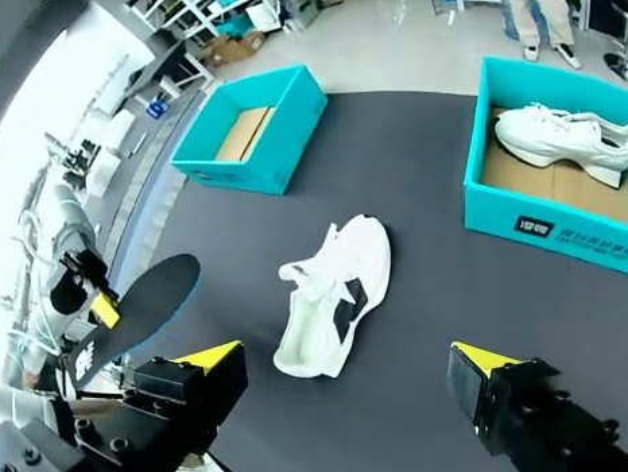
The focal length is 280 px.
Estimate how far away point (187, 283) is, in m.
0.283
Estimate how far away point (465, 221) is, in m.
0.435
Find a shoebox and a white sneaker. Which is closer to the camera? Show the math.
Shoebox: pixel (244, 140), depth ≈ 77.2 cm
White sneaker: pixel (344, 279), depth ≈ 42.4 cm
Compare the depths: 42.4 < 77.2
Closer to the camera: white sneaker
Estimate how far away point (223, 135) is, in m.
0.816
